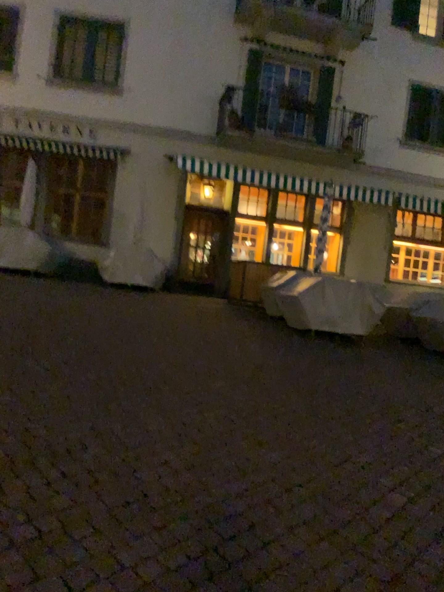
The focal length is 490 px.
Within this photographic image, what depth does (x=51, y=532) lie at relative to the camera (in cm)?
193

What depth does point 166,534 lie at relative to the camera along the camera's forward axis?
201 centimetres

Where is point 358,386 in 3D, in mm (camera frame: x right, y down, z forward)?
(1337, 941, 4793)

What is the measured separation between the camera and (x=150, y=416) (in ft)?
10.6

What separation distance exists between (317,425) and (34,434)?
192 cm

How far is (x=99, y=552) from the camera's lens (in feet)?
5.97

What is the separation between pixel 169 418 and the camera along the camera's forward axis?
3240 mm

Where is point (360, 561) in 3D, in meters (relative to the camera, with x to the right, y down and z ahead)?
(0.57, 1.11, 2.00)

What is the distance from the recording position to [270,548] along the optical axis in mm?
1975

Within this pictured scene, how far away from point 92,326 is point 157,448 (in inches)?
95.3

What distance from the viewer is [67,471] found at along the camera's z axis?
241 cm

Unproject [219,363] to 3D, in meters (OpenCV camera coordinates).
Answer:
(-0.01, 0.71, 4.75)

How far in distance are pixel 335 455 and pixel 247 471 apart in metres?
0.67

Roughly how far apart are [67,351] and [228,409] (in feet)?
4.79

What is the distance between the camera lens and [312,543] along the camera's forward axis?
208 centimetres

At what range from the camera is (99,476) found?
7.91ft

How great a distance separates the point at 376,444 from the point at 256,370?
1.69 m
